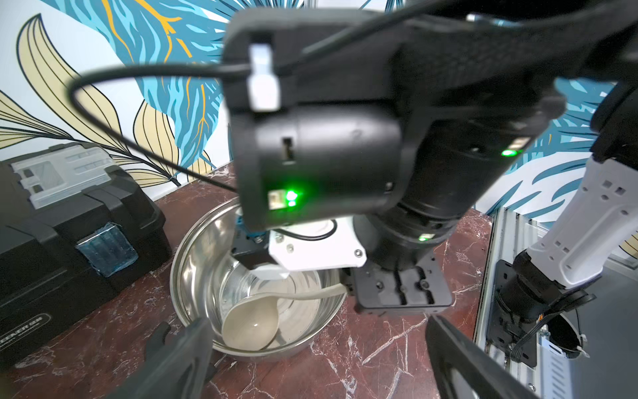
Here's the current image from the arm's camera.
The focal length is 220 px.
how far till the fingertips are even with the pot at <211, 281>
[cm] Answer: 21.6
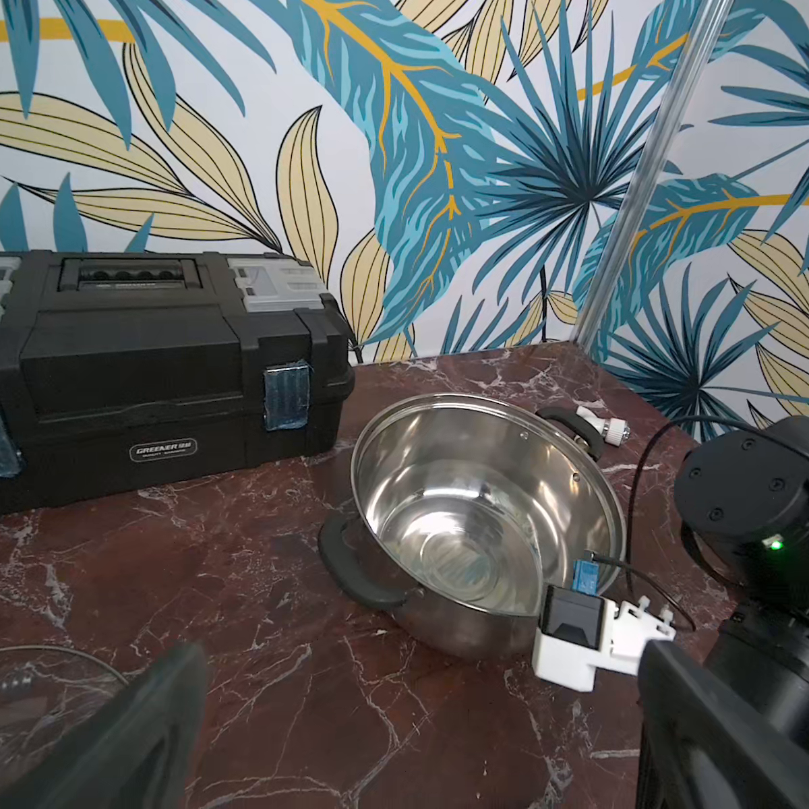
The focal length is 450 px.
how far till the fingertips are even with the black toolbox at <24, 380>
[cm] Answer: 27.1
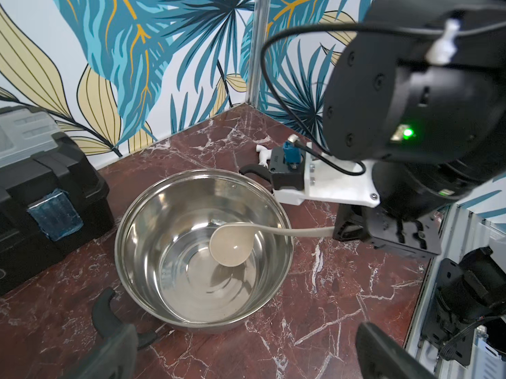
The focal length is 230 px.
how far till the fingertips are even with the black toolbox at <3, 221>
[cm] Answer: 19.9
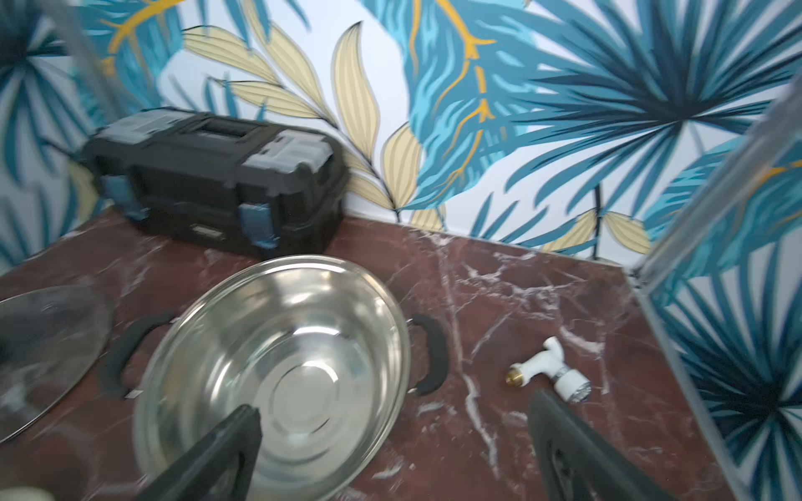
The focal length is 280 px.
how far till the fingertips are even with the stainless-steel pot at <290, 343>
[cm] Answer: 25.0
